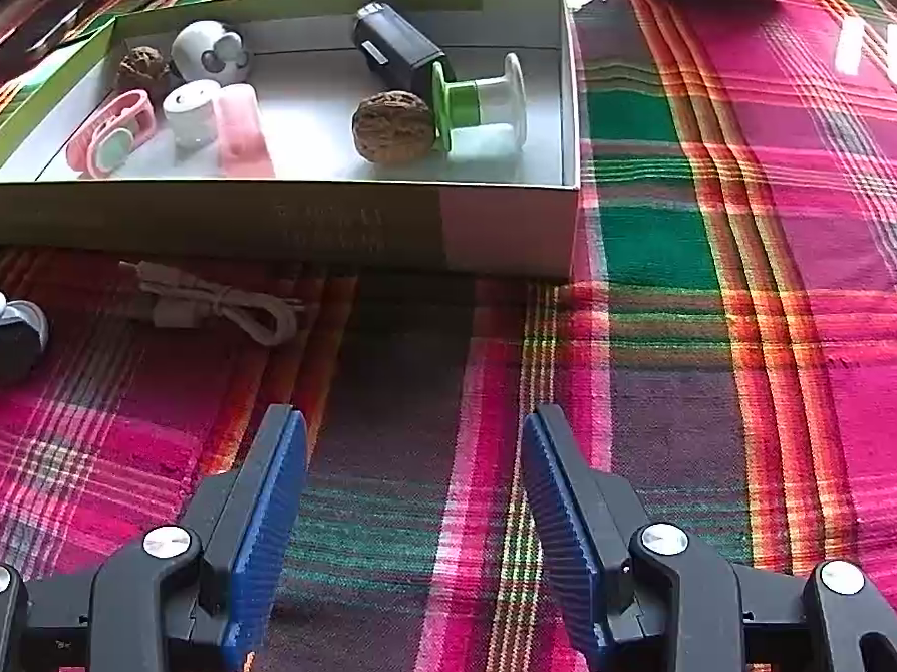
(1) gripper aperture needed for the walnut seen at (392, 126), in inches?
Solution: 1.1 inches, roughly.
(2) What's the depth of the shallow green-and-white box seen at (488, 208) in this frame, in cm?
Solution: Estimated at 16.6 centimeters.
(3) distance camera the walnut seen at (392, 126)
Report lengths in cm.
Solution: The walnut seen at (392, 126) sits about 21.1 centimeters away.
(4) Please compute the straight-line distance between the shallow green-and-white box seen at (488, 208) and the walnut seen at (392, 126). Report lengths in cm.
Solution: ~6.2 centimeters
